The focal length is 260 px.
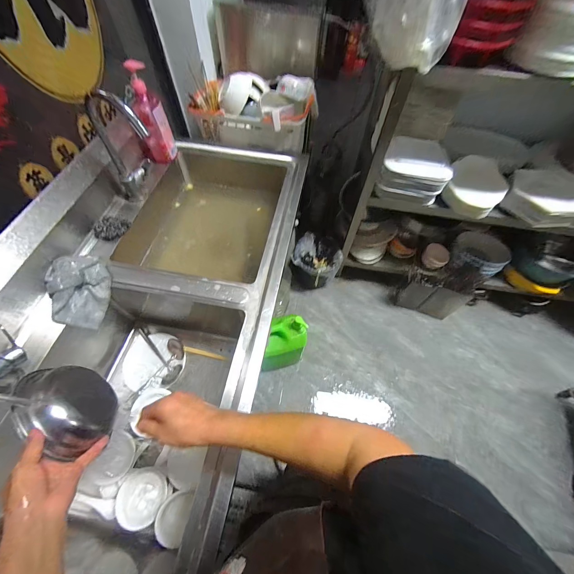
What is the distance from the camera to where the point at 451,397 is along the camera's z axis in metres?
1.250

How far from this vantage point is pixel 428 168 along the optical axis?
90.6 centimetres

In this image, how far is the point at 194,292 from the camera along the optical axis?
2.164 ft

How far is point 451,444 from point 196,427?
1242 mm

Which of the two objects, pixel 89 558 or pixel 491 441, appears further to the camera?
pixel 491 441

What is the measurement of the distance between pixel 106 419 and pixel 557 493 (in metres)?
1.642

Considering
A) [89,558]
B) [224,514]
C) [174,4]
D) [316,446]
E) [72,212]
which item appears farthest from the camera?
[174,4]

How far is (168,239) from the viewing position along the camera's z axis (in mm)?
891

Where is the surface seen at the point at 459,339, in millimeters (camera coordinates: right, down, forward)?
(864, 262, 1330)

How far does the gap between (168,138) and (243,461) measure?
122.0 centimetres

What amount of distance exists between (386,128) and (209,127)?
2.074 ft

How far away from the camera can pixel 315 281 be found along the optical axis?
135.4cm

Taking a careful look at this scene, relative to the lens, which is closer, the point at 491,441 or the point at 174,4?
the point at 174,4

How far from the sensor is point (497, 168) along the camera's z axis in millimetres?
1039

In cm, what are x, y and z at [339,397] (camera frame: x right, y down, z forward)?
(25.0, 52.2, 124.3)

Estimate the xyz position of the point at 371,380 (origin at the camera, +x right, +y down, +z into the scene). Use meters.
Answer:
(0.408, 0.451, 1.276)

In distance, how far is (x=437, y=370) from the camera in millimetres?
1297

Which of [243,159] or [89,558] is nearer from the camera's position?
[89,558]

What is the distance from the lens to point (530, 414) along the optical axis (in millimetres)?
1210

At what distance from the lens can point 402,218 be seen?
1.303 m

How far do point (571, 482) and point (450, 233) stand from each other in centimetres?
112.3

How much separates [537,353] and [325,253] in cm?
117.7

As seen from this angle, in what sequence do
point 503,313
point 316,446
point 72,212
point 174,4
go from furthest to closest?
point 503,313 > point 174,4 > point 72,212 > point 316,446
